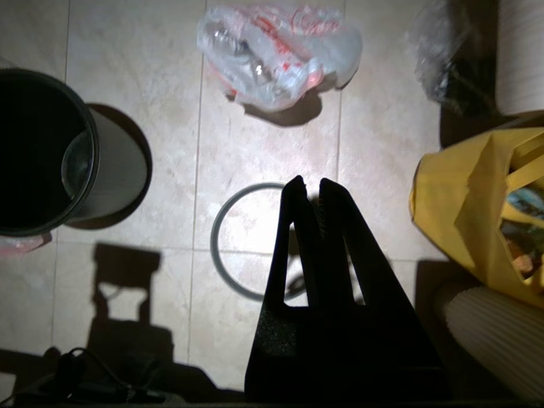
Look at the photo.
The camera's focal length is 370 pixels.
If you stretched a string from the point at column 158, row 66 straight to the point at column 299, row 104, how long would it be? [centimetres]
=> 32.2 cm
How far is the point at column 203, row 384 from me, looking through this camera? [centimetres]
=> 81.0 cm
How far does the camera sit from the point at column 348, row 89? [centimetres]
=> 79.9 cm
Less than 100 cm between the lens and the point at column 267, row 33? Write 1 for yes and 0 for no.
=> 1
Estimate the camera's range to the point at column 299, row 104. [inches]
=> 31.6 in
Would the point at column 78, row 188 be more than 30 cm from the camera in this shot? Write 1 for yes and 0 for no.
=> 1
